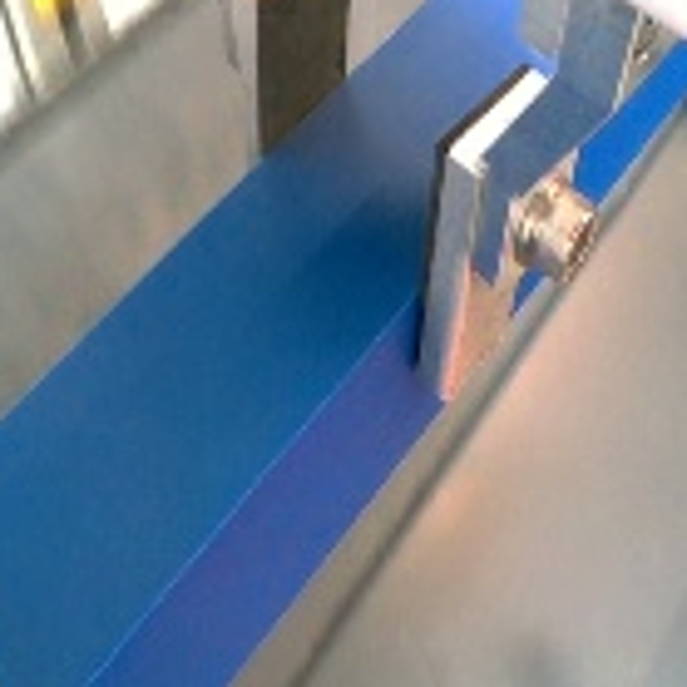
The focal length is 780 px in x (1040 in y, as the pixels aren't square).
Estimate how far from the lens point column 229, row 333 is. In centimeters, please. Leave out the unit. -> 14.1
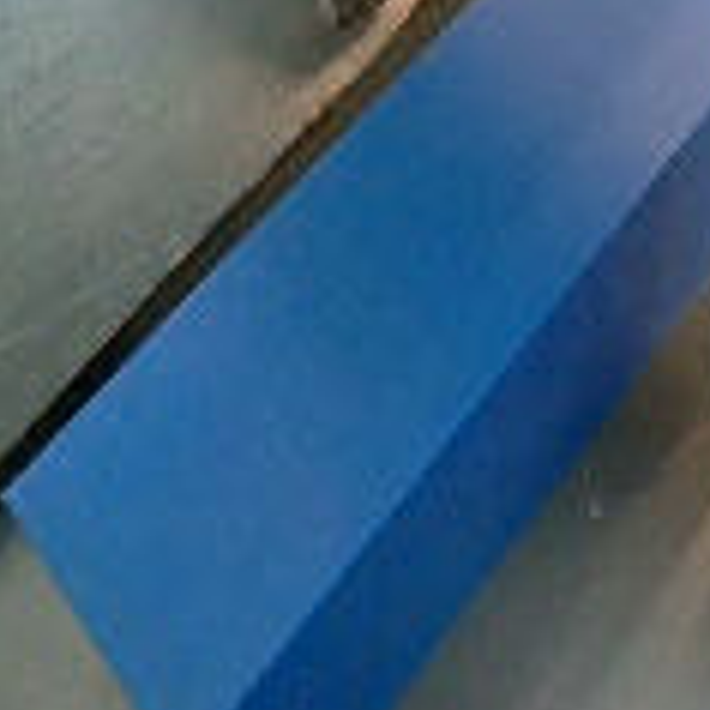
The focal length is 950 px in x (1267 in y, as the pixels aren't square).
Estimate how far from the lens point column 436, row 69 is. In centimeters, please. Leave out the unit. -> 13.6
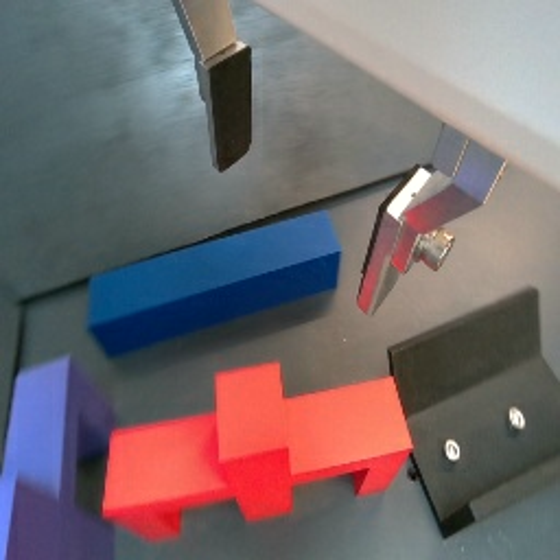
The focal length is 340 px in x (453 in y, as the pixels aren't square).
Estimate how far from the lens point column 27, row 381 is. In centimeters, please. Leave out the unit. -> 19.9
